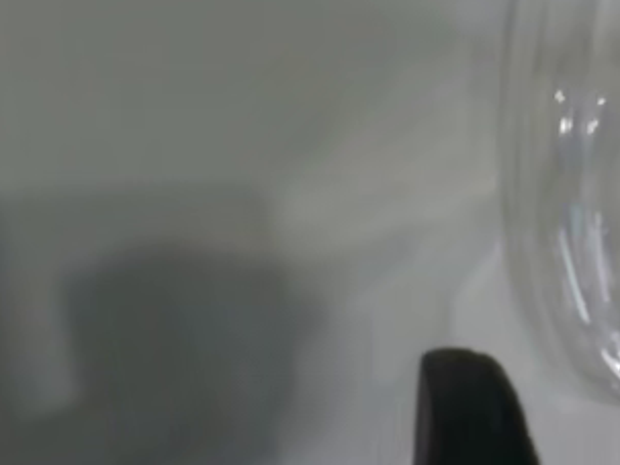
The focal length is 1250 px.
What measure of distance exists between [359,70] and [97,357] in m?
0.05

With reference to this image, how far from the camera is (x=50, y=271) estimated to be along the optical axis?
107 millimetres

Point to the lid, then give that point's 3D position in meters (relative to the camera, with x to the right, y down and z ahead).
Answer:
[618, 183], at (0.049, -0.008, 0.205)

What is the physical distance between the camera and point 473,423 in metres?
0.11

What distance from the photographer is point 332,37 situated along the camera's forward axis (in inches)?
5.35

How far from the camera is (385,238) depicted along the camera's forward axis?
0.15 m

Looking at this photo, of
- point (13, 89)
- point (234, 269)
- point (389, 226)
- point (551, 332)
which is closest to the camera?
point (13, 89)

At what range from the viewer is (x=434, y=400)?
11.6 cm

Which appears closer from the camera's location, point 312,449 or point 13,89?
point 13,89

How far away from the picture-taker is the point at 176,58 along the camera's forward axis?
11.6cm

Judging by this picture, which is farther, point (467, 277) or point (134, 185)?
point (467, 277)

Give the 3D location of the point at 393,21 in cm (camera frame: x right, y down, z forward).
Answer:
(1.0, -2.5, 14.5)

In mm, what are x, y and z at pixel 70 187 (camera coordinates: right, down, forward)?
(-21, -4, 107)

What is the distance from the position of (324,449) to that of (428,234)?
0.101ft

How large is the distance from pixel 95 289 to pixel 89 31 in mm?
23

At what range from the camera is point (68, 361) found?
0.11 m

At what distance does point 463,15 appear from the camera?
6.24 inches

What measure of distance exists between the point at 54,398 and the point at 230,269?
2.5 centimetres
